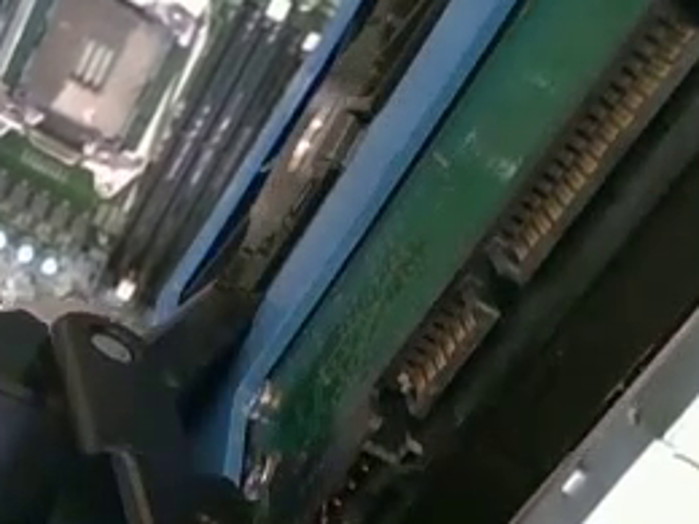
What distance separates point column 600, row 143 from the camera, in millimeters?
103mm

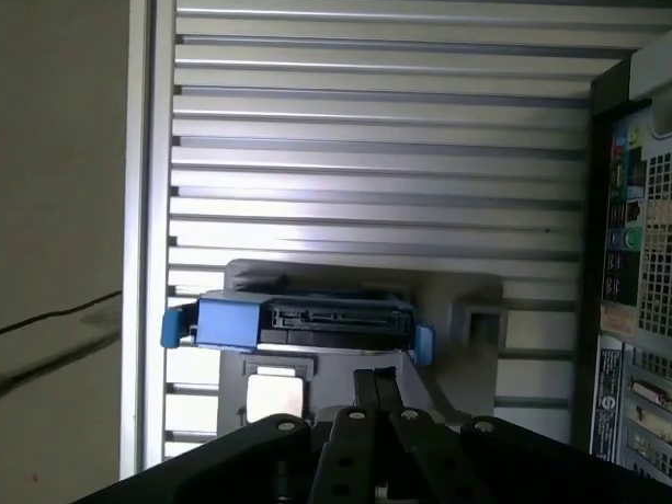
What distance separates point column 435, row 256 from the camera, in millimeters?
338mm

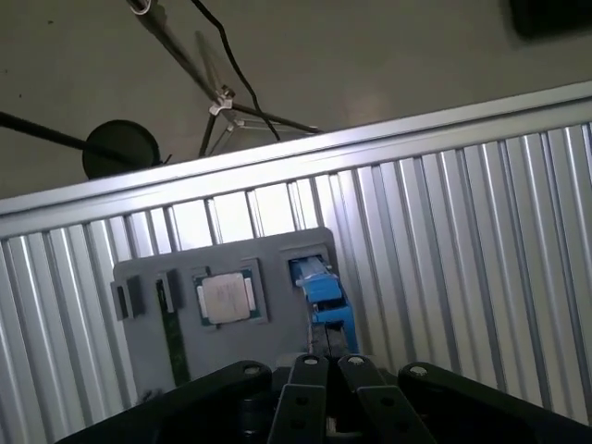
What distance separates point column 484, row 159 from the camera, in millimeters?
342mm

